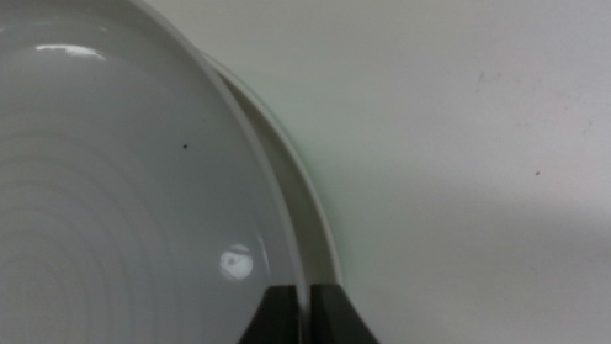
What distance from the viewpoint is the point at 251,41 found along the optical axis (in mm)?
175

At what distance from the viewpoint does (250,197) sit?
13.4 cm

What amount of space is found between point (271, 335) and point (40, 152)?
89 mm

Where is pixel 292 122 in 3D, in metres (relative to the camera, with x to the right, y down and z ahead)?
(-0.004, -0.015, 0.169)

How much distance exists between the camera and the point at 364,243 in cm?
16.4

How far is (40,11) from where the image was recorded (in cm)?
14.5

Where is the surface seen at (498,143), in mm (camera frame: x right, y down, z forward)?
(53, -8, 157)

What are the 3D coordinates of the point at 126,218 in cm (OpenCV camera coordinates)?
(-4.5, 1.2, 14.0)

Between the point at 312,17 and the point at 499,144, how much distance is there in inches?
2.62

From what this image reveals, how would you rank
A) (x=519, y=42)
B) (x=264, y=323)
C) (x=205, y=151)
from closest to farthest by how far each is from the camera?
(x=264, y=323)
(x=205, y=151)
(x=519, y=42)

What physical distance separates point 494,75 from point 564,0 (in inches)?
1.03

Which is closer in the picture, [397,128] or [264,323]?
[264,323]

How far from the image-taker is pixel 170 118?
0.14 meters

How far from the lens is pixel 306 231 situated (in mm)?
165

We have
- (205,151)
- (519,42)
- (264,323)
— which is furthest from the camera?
(519,42)

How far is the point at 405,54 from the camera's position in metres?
0.16

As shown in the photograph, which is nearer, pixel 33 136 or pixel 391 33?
pixel 33 136

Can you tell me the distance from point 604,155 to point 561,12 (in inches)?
1.57

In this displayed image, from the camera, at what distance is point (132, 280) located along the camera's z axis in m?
0.14

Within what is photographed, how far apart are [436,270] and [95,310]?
0.307ft

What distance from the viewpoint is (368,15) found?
6.56 inches

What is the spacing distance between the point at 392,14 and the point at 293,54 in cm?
3.1

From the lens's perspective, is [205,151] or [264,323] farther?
[205,151]
